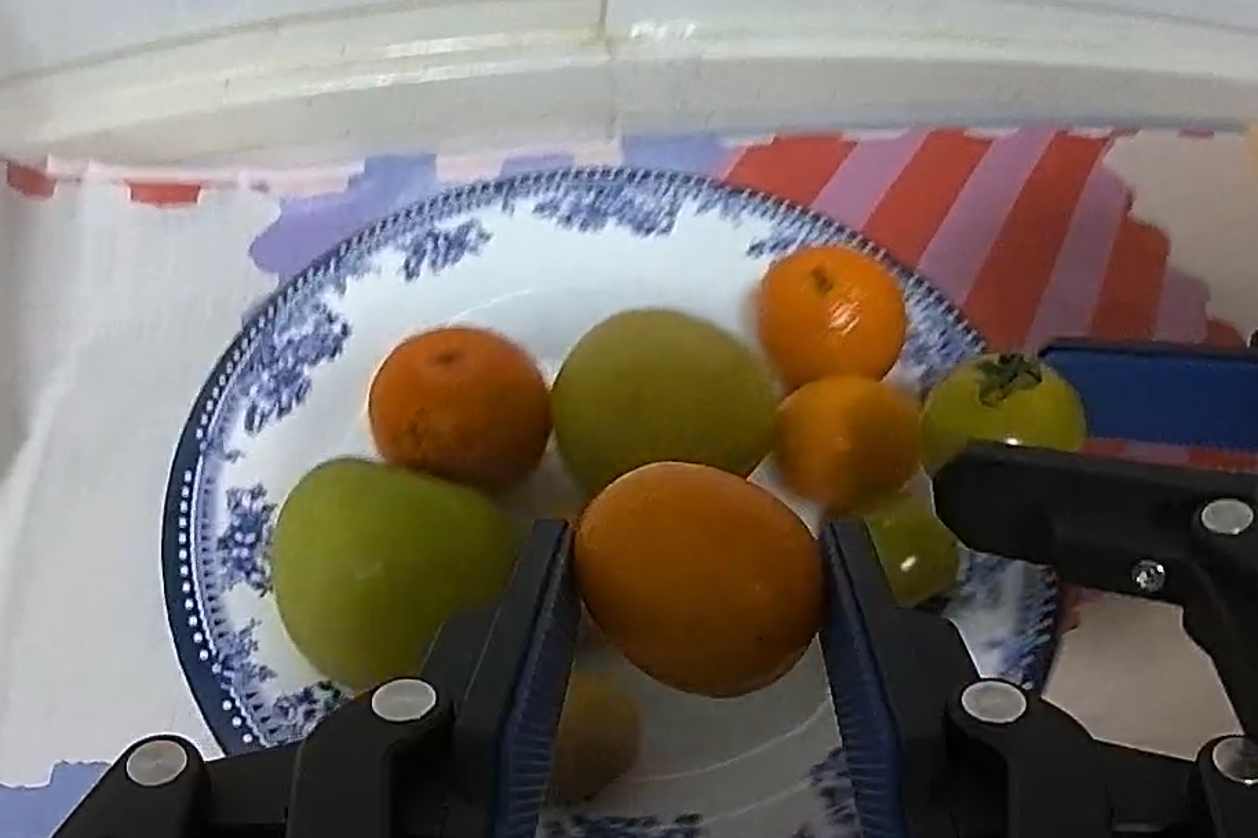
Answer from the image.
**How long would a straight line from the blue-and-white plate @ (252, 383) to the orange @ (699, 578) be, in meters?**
My estimate is 0.152 m.

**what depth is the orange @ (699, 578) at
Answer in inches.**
Approximately 4.1 in.

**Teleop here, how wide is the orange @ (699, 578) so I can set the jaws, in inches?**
Something like 1.3 in.

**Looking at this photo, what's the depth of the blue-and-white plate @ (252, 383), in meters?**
Looks like 0.200 m.

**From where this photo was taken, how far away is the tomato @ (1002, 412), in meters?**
The depth is 0.148 m.

